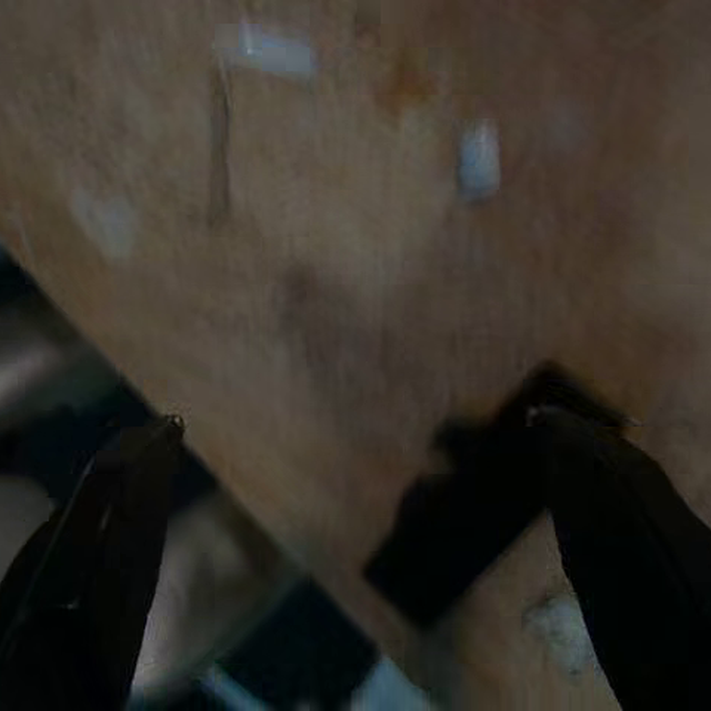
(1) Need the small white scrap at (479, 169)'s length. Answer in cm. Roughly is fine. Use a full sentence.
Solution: Based on the photo, the length of the small white scrap at (479, 169) is estimated at 2 cm.
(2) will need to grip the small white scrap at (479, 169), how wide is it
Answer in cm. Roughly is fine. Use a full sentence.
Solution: The estimated width of the small white scrap at (479, 169) is 1 cm.
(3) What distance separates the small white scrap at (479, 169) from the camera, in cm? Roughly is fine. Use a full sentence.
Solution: The camera is separated from the small white scrap at (479, 169) by 18 cm.
